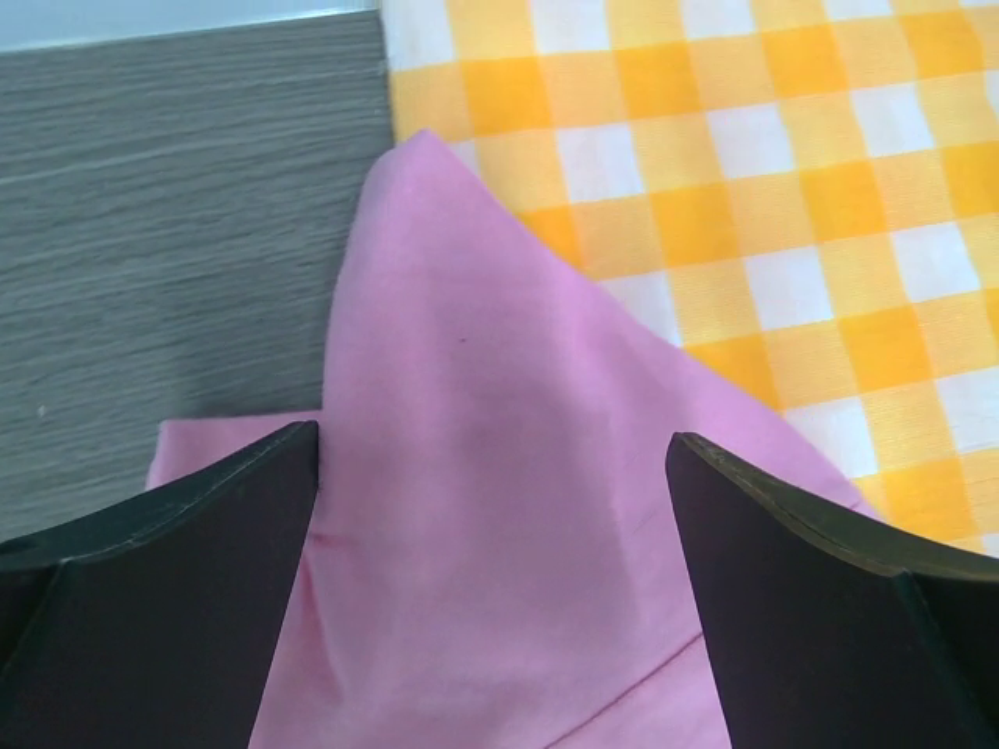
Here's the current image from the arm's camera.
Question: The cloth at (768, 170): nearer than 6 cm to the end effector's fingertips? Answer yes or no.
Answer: No

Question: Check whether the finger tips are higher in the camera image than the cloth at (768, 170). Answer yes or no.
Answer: No

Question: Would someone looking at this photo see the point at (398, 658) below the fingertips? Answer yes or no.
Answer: Yes

